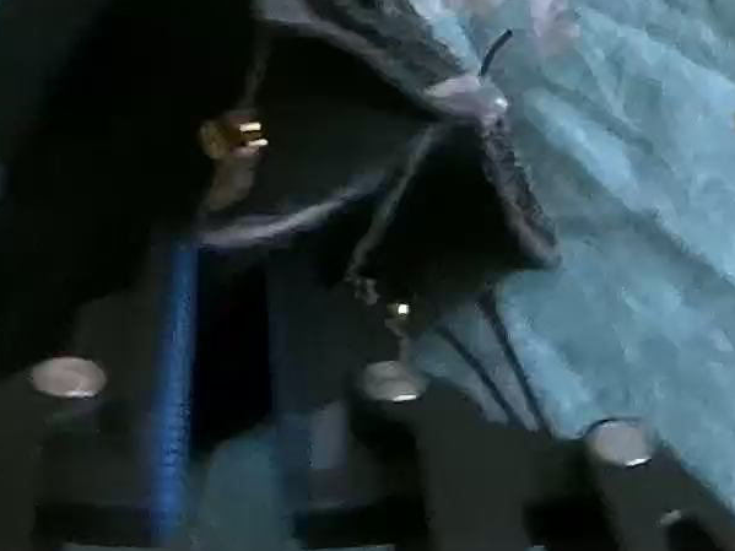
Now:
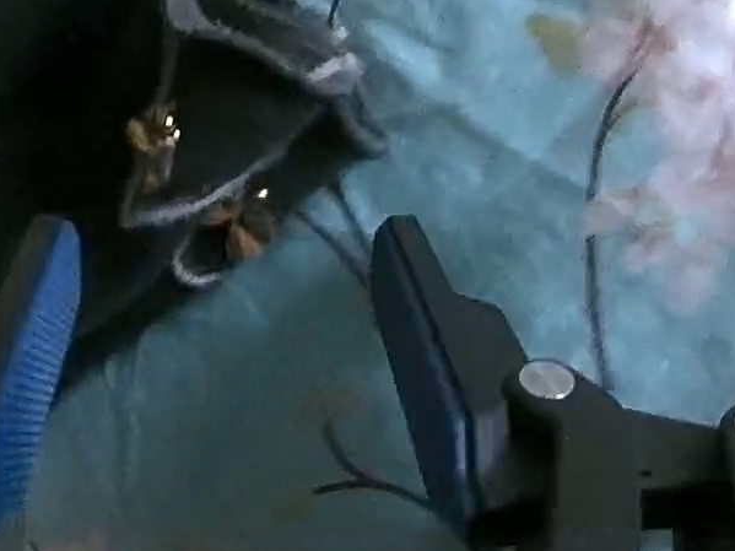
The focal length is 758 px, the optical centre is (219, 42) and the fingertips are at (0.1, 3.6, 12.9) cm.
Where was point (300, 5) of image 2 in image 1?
[435, 40]
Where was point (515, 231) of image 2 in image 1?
[721, 375]
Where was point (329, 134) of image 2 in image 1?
[477, 213]
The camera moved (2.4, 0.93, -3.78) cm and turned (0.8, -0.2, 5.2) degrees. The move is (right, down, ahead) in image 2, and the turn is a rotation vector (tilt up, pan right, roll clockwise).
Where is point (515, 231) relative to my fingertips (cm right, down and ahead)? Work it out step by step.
Match in image 1: (721, 375)
Lens distortion: too large to triangulate
Depth by eye ≈ 11.6 cm
Right of the camera ≈ 4.9 cm
Down from the camera ≈ 3.1 cm
From the fingertips = (right, down, depth) - fingertips = (4.9, 3.1, 11.6) - (0.1, 3.6, 12.9) = (4.8, -0.5, -1.3) cm
Between the fingers? maybe
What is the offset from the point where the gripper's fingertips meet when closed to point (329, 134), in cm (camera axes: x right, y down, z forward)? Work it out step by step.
Match in image 1: (477, 213)
Lens distortion: too large to triangulate
Depth by eye ≈ 14.2 cm
Right of the camera = (x - centre x) · depth / focal length = (329 - 219) · 14.2 / 758 = 2.1 cm
Down from the camera = (y - centre y) · depth / focal length = (134 - 42) · 14.2 / 758 = 1.7 cm
From the fingertips = (right, down, depth) - fingertips = (2.1, 1.7, 14.2) - (0.1, 3.6, 12.9) = (2.0, -1.9, 1.3) cm
Between the fingers? no
